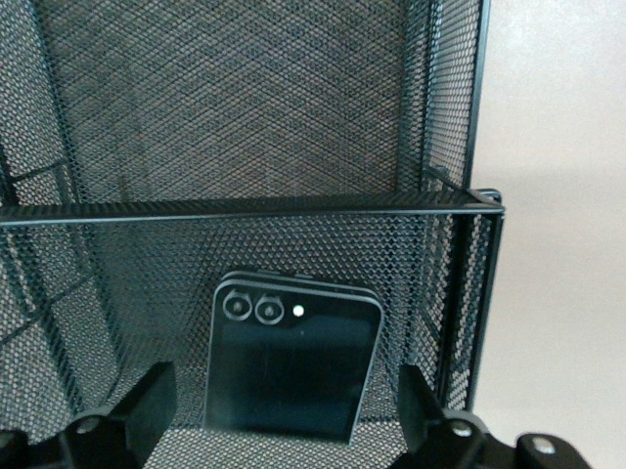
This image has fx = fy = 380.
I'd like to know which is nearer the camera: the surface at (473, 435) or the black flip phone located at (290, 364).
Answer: The nearer one is the surface at (473, 435).
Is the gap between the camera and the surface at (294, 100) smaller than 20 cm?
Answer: no
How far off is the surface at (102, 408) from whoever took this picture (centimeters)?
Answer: Roughly 30 cm from the viewpoint.
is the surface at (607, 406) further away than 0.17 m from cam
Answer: yes
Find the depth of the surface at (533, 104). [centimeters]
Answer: It's about 27 cm away.
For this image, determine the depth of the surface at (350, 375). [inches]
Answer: Depth: 7 in.
